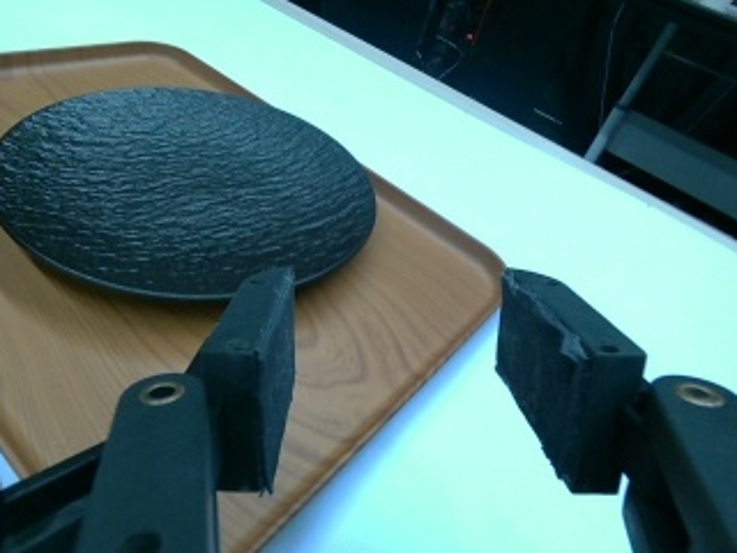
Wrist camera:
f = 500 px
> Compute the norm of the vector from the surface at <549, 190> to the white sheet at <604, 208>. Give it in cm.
They're about 5.1 cm apart.
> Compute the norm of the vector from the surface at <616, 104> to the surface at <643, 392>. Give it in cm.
They're about 171.7 cm apart.
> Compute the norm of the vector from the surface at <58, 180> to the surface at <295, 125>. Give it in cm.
They're about 15.8 cm apart.
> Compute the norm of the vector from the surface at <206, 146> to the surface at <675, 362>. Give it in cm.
They're about 32.6 cm apart.
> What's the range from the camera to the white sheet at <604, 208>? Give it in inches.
I'd estimate 17.4 in.
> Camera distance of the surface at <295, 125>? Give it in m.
0.355 m, roughly.
